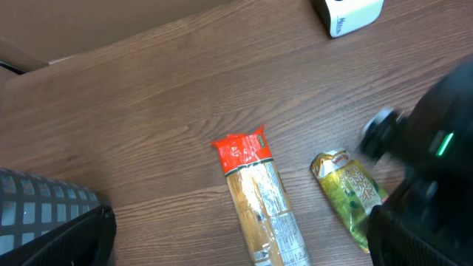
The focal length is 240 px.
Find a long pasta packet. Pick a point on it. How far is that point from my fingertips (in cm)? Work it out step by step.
Where the fingertips would meet: pixel (235, 218), depth ≈ 9.5 cm
Long pasta packet: pixel (271, 232), depth ≈ 33.5 cm
Forward = object depth − fingertip depth = 33.5 − 9.5 = 24.0 cm
Right of the fingertips ≈ 4.8 cm
Down from the fingertips ≈ 10.4 cm
Total distance = √(forward² + right² + down²) = √(24.0² + 4.8² + 10.4²) = 26.6 cm
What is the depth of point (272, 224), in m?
0.34
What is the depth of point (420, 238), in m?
0.07
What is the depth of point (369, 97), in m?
0.40
